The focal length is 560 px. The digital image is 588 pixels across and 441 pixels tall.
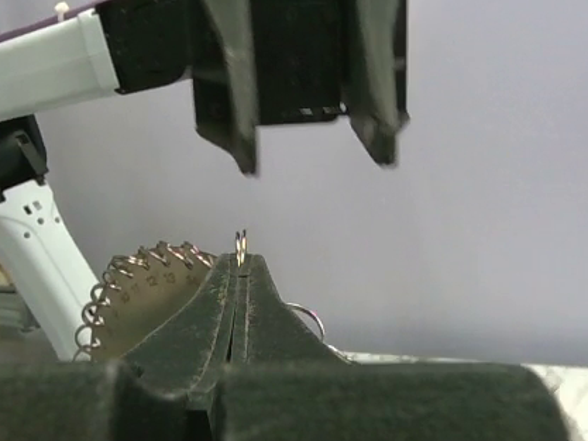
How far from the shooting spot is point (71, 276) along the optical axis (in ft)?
1.59

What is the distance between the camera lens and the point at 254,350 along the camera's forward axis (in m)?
0.09

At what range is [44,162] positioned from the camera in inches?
19.05

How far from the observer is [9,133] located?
451mm

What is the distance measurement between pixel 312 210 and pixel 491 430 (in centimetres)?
70.4

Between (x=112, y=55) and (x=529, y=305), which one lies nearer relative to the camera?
(x=112, y=55)

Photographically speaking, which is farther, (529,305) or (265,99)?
(529,305)

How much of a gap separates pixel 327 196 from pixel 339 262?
9.8 centimetres

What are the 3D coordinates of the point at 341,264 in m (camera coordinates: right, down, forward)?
(0.064, 0.059, 0.765)

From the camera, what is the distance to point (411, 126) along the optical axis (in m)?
0.68

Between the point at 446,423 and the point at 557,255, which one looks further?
the point at 557,255

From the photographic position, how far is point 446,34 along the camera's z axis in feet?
2.07

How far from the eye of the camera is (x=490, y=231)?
72.6 centimetres

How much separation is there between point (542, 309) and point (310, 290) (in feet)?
1.02

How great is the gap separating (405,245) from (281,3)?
563 millimetres

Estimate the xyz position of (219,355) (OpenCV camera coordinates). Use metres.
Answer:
(-0.011, 0.020, 0.083)

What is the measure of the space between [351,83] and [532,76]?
508 mm

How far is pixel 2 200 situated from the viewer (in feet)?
1.48

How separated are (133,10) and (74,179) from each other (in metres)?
0.48

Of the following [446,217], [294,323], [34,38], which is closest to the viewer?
[294,323]

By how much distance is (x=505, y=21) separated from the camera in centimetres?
61.9

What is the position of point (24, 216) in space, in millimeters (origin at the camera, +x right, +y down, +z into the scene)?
(-232, -4, 463)

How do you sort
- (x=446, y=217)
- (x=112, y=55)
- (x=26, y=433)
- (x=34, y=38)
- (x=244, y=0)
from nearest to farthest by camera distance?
(x=26, y=433) < (x=244, y=0) < (x=112, y=55) < (x=34, y=38) < (x=446, y=217)
